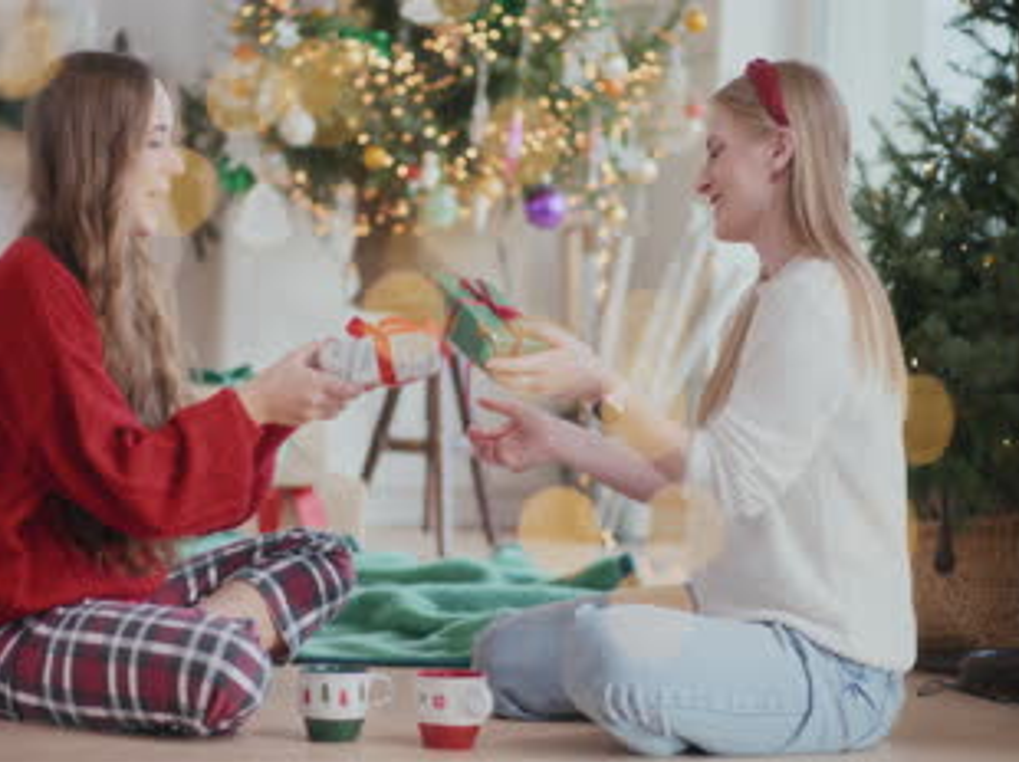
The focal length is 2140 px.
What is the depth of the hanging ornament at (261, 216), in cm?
606.6
